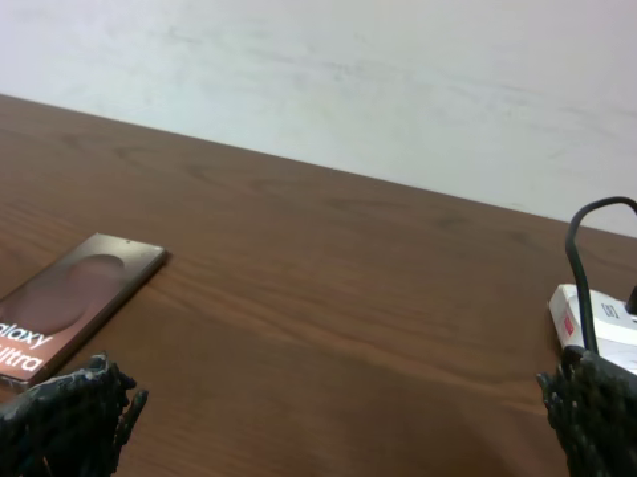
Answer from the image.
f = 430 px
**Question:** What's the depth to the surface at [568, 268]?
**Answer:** approximately 44.5 cm

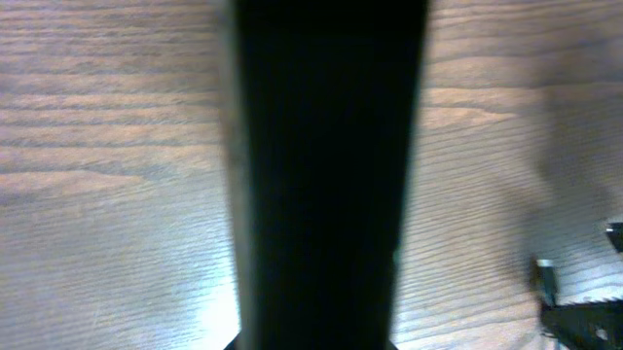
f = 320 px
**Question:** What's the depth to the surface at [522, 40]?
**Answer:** approximately 25.2 cm

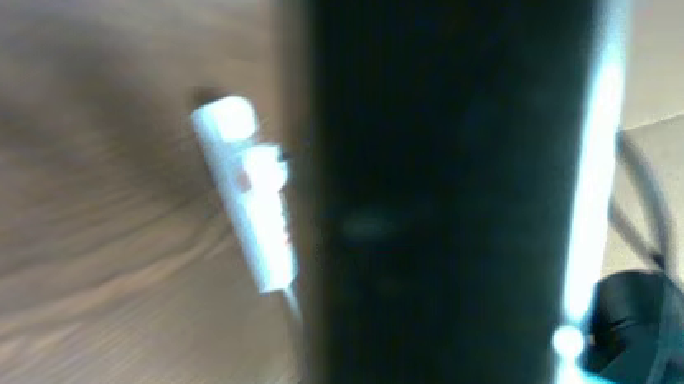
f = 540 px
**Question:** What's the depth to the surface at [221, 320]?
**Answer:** approximately 52.7 cm

